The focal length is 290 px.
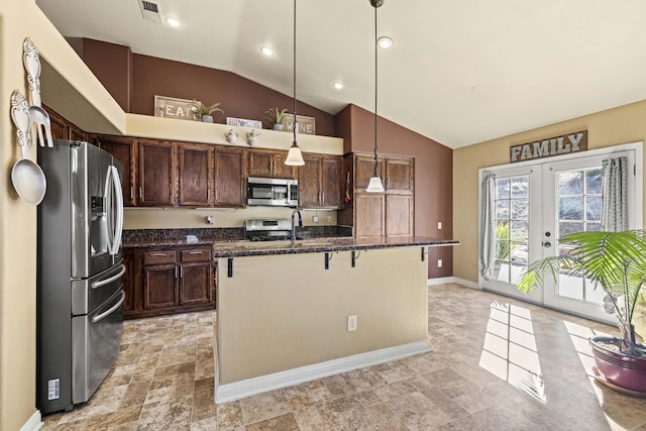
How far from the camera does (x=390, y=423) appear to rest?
180 centimetres

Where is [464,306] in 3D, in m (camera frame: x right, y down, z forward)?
(2.01, 1.29, 4.06)

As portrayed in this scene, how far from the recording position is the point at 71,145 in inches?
75.2

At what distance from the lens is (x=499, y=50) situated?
2916 millimetres

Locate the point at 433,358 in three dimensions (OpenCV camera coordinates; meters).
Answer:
(1.01, 1.31, 2.62)

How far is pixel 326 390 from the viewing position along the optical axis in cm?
215

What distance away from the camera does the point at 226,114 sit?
181 inches

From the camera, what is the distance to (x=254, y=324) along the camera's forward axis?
2.17m

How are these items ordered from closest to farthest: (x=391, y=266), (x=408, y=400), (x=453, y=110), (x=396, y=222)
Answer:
(x=408, y=400)
(x=391, y=266)
(x=453, y=110)
(x=396, y=222)

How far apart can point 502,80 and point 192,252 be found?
438 centimetres

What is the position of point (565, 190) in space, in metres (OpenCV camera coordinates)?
(3.24, -0.34, 3.82)

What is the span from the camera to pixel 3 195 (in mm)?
1531

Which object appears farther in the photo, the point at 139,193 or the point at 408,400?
the point at 139,193

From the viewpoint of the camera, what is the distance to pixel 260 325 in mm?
2188

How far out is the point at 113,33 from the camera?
3.64 m

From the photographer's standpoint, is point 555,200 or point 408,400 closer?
point 408,400

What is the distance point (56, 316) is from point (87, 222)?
2.09 feet

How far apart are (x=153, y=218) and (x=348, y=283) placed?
126 inches

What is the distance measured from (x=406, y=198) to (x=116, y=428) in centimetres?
459

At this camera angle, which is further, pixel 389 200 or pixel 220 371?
pixel 389 200

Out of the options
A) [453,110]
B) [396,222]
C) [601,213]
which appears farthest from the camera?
[396,222]

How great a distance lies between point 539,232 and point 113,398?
517cm

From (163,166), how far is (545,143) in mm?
5275
